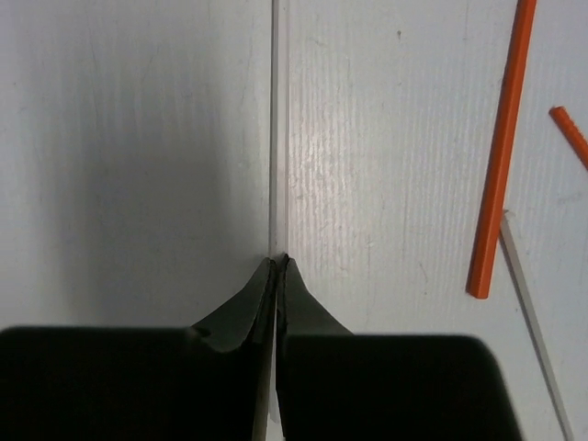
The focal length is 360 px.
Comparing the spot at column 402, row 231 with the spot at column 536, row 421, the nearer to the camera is the spot at column 402, row 231.
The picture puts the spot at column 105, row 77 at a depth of 12.4 cm.
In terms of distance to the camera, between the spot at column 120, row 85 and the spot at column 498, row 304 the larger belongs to the spot at column 498, row 304.
